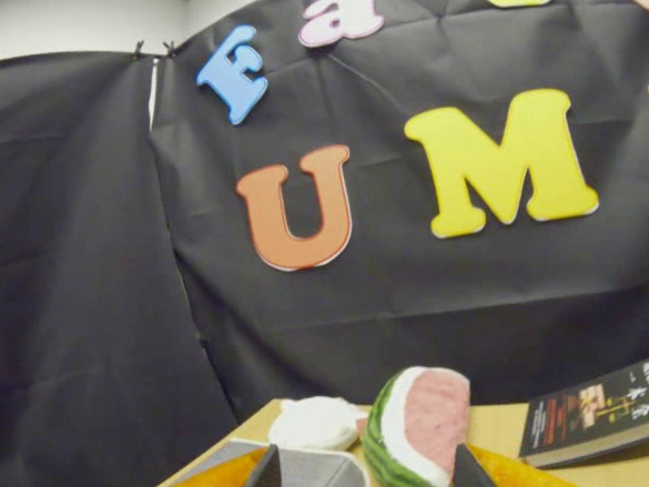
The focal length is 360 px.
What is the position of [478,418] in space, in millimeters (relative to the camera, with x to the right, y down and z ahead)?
(271, 358, 524)

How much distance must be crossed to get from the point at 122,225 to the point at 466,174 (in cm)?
95.8

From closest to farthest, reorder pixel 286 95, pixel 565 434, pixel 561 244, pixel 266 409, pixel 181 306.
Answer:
pixel 565 434
pixel 561 244
pixel 266 409
pixel 286 95
pixel 181 306

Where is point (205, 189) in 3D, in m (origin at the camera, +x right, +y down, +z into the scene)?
(-0.362, -0.195, 1.037)

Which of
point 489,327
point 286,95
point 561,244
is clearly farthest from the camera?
point 286,95

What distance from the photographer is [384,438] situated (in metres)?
0.388

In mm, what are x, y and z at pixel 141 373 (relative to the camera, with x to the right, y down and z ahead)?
(-544, 397, 865)

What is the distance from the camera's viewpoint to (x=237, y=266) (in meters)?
0.986

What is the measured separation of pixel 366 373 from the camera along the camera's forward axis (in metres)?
0.806

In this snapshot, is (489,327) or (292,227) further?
(292,227)

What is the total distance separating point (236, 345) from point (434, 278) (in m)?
0.631

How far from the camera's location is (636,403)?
281 millimetres

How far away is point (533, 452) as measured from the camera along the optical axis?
1.132ft

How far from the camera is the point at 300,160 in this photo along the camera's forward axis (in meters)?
0.895

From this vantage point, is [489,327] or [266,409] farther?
[266,409]

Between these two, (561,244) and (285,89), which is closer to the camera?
(561,244)

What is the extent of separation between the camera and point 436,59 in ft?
2.250

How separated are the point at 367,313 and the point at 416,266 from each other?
0.171 m

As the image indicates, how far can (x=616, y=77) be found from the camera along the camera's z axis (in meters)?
0.476

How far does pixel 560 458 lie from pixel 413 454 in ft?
0.696

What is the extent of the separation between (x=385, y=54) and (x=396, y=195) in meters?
0.415

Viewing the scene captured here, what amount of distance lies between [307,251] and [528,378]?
0.618 meters

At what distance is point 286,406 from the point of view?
570mm
